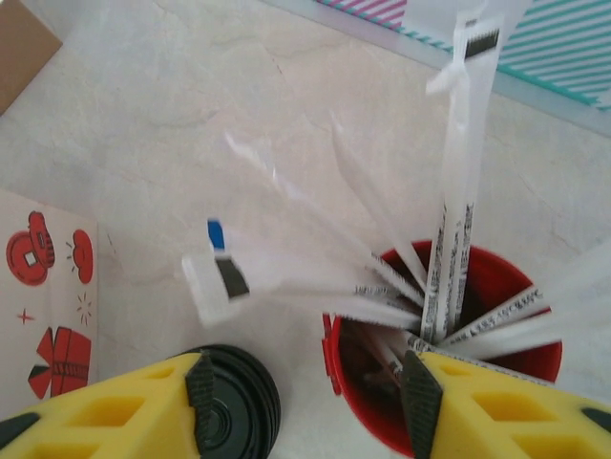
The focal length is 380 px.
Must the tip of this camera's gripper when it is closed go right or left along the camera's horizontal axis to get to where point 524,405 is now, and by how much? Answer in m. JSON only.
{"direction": "right", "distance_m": 0.039}

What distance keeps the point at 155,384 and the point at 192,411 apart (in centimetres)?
1.1

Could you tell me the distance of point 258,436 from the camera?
0.709 feet

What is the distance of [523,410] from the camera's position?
6.7cm

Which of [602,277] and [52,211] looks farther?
[52,211]

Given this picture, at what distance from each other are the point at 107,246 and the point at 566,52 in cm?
39.3

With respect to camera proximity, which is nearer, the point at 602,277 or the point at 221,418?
the point at 602,277

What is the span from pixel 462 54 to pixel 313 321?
8.62 inches

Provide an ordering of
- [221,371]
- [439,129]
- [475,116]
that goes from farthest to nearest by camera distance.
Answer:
[439,129] > [221,371] > [475,116]

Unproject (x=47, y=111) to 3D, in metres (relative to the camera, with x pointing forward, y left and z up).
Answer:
(0.339, 0.232, 0.109)

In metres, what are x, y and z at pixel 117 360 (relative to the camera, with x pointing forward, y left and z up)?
(0.287, 0.141, -0.100)

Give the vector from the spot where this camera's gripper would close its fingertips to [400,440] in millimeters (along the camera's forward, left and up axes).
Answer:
(73, -43, -58)

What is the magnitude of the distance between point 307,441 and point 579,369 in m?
0.197

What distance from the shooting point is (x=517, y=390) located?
69mm

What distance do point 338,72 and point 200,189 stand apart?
0.512ft

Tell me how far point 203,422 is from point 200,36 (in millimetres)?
347

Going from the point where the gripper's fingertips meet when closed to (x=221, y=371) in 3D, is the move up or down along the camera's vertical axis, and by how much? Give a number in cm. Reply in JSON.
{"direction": "down", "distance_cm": 4.8}

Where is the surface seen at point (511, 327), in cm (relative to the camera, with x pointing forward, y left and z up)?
(16.7, -9.5, -4.3)

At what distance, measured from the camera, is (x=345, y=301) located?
14.5cm

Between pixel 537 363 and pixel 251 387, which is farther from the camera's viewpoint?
pixel 251 387

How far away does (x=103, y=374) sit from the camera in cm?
28.5

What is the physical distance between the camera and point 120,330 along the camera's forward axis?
29.2 centimetres

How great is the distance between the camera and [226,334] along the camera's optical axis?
0.933 ft

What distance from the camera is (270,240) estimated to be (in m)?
0.297

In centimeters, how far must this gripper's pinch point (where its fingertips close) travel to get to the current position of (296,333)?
19.2

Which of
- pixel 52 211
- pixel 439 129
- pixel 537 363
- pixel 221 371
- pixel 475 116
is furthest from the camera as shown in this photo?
pixel 439 129

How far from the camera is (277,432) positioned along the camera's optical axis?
9.75 inches
